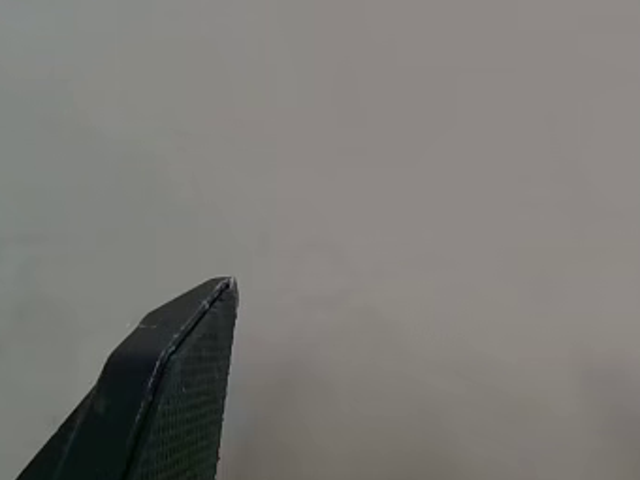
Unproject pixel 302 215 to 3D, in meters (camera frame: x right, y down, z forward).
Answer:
(-0.004, -0.006, 0.171)

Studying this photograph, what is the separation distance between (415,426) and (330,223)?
56mm

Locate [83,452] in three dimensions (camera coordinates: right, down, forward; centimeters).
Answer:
(-2.2, 1.9, 7.2)

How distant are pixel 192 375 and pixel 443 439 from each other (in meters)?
0.057

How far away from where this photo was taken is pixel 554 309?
15.6cm

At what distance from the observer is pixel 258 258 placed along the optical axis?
160 mm

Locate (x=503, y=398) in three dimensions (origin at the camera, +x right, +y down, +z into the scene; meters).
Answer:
(0.034, 0.029, 0.137)

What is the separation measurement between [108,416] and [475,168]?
134 millimetres

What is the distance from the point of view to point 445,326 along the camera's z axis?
0.493ft

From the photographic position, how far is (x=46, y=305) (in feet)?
0.499

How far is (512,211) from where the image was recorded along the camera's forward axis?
0.589 ft

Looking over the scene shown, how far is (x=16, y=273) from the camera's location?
0.515 feet

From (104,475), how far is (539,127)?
0.166 m

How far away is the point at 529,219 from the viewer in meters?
0.178

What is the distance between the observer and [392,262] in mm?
164

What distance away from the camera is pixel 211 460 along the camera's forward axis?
95 mm
